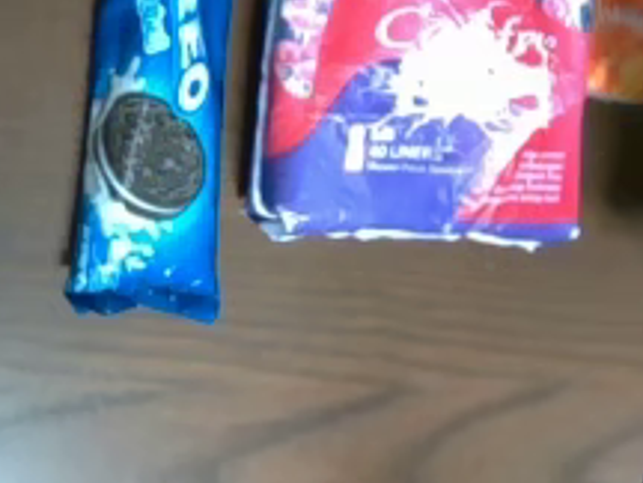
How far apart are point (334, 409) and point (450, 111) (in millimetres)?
147

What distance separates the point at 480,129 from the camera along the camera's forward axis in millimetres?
362

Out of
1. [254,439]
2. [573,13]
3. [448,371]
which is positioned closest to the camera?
[573,13]

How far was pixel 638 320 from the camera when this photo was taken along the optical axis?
50.3cm

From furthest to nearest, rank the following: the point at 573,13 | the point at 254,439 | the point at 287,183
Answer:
the point at 254,439
the point at 573,13
the point at 287,183

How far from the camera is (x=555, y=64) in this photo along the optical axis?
37.3cm

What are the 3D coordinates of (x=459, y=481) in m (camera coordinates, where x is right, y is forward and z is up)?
(0.061, 0.470, -0.108)

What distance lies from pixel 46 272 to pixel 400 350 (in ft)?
0.54

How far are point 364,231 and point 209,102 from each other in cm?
7.3

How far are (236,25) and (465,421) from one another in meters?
0.21

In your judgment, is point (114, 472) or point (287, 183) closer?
point (287, 183)

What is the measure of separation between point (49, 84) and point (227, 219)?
0.297 feet

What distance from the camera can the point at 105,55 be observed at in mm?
338

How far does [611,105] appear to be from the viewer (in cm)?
47.0

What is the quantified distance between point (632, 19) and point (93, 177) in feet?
0.80

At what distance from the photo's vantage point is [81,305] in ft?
1.16

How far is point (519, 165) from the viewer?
375 millimetres

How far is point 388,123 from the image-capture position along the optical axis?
0.35 m

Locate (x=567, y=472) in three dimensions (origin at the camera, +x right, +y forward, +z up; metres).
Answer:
(0.115, 0.499, -0.109)

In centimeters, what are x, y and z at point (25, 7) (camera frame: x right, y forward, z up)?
(-10.8, 33.6, 8.5)

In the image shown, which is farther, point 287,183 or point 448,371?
point 448,371

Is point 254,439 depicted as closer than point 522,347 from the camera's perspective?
Yes

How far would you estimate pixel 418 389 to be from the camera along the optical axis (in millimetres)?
450
